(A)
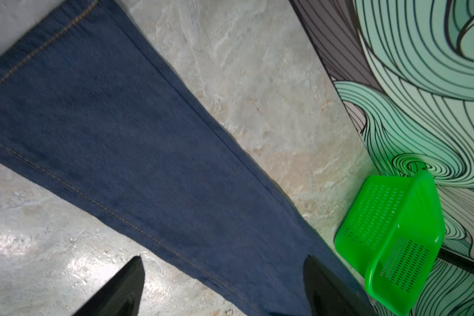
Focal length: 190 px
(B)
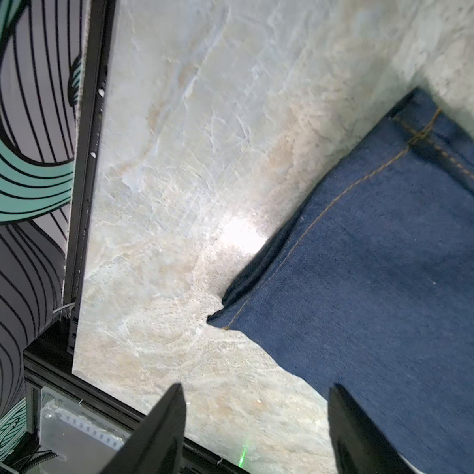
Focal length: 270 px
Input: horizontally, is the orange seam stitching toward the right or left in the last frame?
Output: Right.
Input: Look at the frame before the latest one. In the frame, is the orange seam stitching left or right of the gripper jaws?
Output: Left.
